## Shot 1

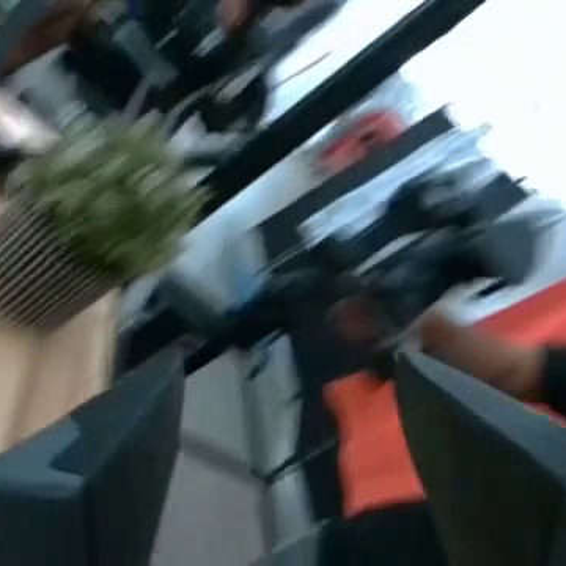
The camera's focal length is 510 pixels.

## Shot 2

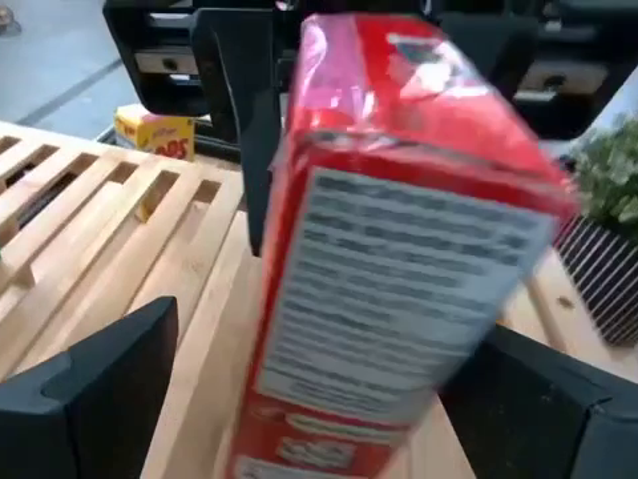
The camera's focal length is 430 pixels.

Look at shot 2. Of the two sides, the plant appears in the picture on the right.
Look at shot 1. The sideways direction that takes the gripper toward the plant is left.
